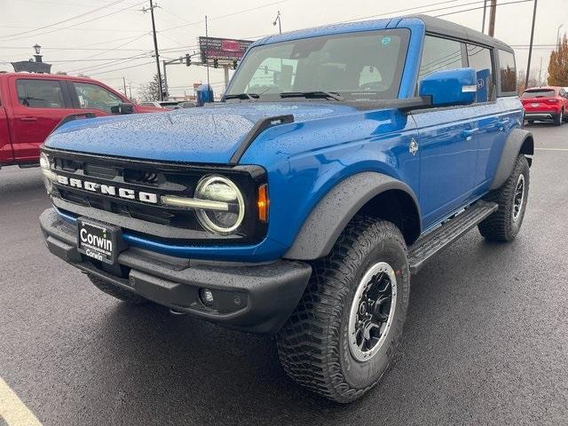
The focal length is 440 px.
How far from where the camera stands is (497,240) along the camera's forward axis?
4535mm

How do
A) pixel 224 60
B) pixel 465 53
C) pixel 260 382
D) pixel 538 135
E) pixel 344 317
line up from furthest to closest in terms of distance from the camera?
pixel 224 60 → pixel 538 135 → pixel 465 53 → pixel 260 382 → pixel 344 317

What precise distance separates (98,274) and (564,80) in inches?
2301

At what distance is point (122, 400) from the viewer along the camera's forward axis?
7.41 ft

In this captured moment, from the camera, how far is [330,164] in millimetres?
1986

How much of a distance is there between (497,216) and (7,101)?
24.1ft

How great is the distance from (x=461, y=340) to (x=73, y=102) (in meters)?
7.63

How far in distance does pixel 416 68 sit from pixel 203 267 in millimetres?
1893

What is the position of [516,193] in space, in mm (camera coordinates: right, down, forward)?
(2294, -197, 4379)

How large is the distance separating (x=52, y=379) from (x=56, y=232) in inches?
31.6

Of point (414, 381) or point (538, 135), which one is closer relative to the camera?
point (414, 381)

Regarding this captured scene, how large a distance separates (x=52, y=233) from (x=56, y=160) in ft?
1.38

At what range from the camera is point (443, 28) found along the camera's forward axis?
10.6ft

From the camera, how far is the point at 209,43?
54.7 meters

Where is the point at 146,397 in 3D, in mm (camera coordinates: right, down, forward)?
(-705, 947, 2279)

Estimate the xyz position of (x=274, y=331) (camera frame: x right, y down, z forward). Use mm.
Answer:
(-40, 506, 1892)

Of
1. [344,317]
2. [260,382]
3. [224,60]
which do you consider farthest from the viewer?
[224,60]

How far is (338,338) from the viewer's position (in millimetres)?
1998

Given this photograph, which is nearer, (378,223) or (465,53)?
(378,223)

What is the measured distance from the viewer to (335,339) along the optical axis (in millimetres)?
1985

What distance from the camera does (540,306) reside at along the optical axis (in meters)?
3.17

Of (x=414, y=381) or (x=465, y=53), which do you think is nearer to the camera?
(x=414, y=381)

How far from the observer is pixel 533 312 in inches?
121
